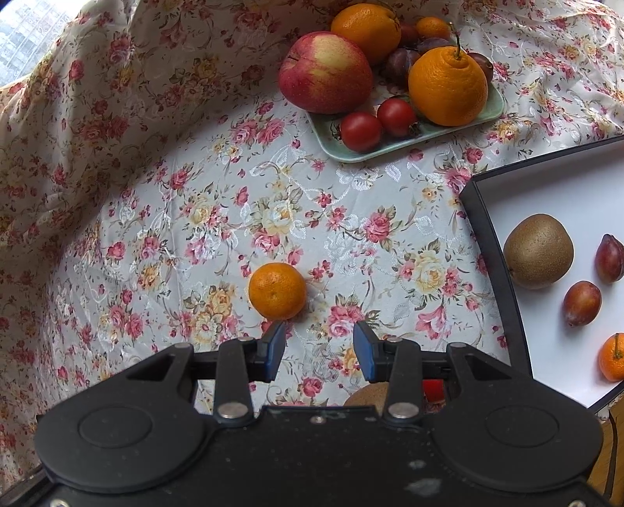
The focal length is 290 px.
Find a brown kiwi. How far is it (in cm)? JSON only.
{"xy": [538, 250], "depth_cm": 15.9}
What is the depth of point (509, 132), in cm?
20.4
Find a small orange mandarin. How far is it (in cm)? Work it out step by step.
Pixel: (276, 286)
Edges: (248, 291), (305, 291)
Span in the image = 305 − 248 = 57 px
Actual span ≈ 4.1 cm
Distance from the camera = focal length × actual span ÷ span in the image = 290 × 4.1 ÷ 57 = 20.9 cm
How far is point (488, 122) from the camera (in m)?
0.22
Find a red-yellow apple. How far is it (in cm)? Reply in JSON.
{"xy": [326, 74], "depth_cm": 18.5}
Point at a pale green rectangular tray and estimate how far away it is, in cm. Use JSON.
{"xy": [334, 148], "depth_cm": 23.8}
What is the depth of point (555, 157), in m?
0.17
